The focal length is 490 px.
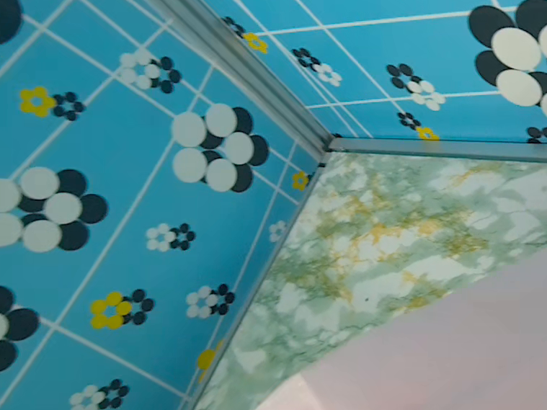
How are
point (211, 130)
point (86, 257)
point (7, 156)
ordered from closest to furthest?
point (7, 156)
point (86, 257)
point (211, 130)

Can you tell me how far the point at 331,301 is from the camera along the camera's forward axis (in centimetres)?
65.3

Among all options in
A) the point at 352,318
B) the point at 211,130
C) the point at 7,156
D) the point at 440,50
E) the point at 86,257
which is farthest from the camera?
the point at 211,130

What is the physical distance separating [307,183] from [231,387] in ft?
1.157

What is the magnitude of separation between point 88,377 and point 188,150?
1.000ft

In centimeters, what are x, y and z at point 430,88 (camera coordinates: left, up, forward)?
(-19.9, 14.3, 60.4)

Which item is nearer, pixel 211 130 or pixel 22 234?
pixel 22 234

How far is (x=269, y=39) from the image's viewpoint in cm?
73.2

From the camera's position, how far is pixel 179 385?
0.821 m

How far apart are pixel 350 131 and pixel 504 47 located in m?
0.380

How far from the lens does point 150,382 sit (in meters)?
0.799

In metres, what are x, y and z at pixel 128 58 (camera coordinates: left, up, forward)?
(0.169, 0.179, 0.745)

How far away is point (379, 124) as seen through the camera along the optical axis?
753 mm

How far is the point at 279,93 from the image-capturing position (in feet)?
2.729

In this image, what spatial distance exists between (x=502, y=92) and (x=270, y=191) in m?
0.450

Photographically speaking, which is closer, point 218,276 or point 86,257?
point 86,257

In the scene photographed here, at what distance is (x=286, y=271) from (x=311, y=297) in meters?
0.078

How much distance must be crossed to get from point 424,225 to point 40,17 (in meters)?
0.496

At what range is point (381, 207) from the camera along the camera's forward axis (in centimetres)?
67.4

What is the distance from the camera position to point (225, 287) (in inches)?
33.39

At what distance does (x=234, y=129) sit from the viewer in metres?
0.831

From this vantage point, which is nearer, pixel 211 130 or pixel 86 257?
pixel 86 257

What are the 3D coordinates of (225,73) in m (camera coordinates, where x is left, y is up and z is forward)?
(0.060, 0.188, 0.814)
